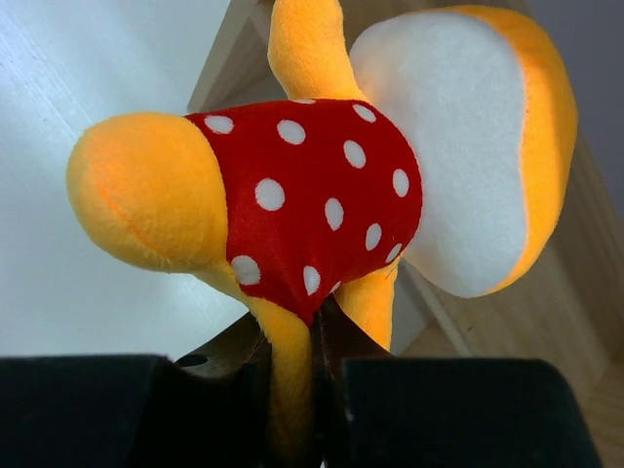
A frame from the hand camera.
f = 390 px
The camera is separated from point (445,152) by 13cm.
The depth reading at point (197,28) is 39cm.
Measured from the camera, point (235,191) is 9cm away.
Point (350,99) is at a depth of 13cm.
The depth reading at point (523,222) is 13cm.
